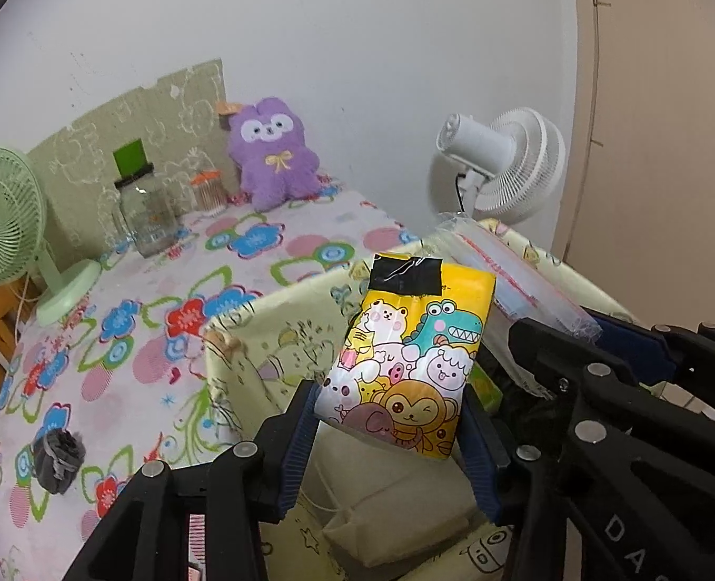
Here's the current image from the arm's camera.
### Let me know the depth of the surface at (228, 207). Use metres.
Around 0.552 metres

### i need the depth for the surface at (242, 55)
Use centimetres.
Around 46.0 centimetres

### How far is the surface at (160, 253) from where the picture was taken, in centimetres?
Around 45.9 centimetres

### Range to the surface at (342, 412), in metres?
Around 0.107 metres

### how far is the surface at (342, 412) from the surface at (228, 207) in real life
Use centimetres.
Around 54.0 centimetres

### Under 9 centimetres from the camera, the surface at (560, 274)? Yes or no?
No

